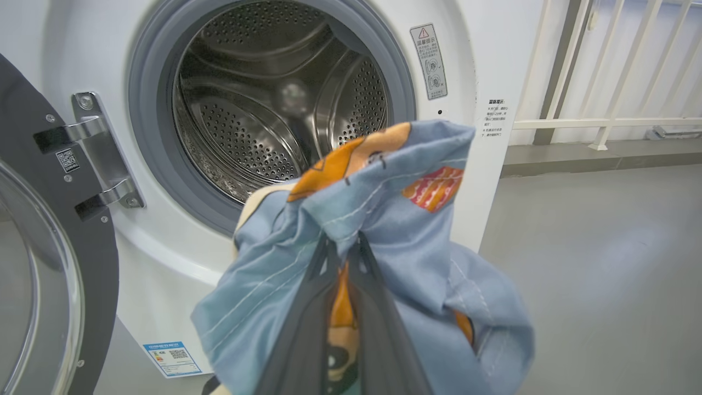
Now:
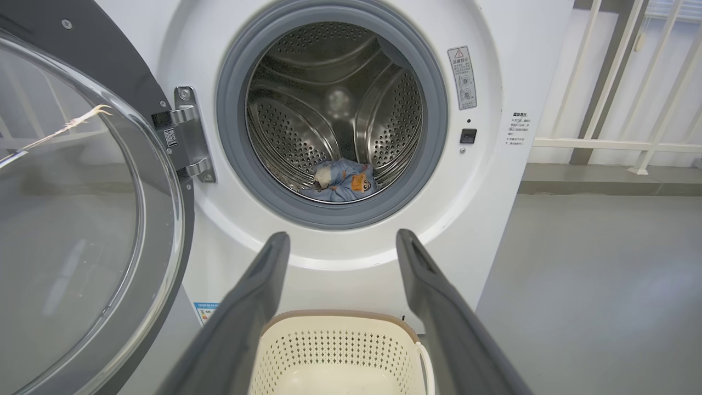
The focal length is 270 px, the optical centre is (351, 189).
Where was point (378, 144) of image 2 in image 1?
[342, 140]
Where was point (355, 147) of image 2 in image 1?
[317, 146]
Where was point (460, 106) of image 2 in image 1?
[429, 96]
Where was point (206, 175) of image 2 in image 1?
[130, 199]
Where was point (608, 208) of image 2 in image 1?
[573, 185]
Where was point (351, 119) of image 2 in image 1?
[309, 115]
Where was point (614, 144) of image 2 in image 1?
[574, 122]
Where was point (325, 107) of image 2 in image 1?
[279, 103]
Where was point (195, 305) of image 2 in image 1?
[145, 347]
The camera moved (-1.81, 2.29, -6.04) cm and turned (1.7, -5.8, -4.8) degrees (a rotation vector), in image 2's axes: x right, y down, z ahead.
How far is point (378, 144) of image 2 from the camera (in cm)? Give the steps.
Same point in image 1: (342, 140)
Lens distortion: small
With the camera's turn undone = (342, 140) rotated by (-1.7, 5.8, 4.8) degrees = (373, 149)
Shift in x = 373 − 378 = -5 px, too small to triangulate
Depth ≈ 78.0 cm
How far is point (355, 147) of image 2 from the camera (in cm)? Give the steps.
Same point in image 1: (317, 146)
Lens distortion: small
With the camera's turn undone = (317, 146) rotated by (-1.7, 5.8, 4.8) degrees = (348, 153)
Shift in x = 348 − 355 = -7 px, too small to triangulate
Depth ≈ 77.3 cm
